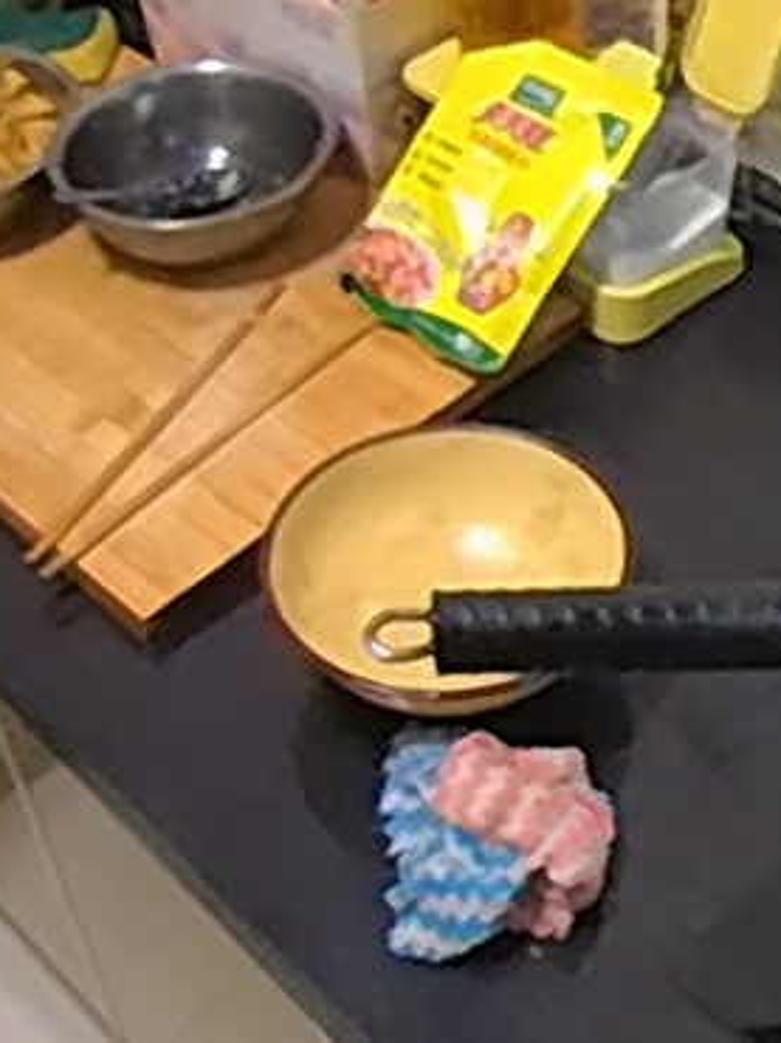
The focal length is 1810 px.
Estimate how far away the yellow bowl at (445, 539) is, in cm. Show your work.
Edges: (262, 569), (629, 569)
True size ~ 18.3 cm
Size in pixels = 629 - 262 = 367 px
Distance = focal length * true size / size in pixels = 1810 * 18.3 / 367 = 90.3 cm
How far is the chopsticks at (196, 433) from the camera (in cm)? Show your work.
Edges: (26, 560), (351, 303)
True size ~ 23.7 cm
Size in pixels = sqrt((351 - 26)**2 + (560 - 303)**2) = 414 px
Distance = focal length * true size / size in pixels = 1810 * 23.7 / 414 = 103.6 cm
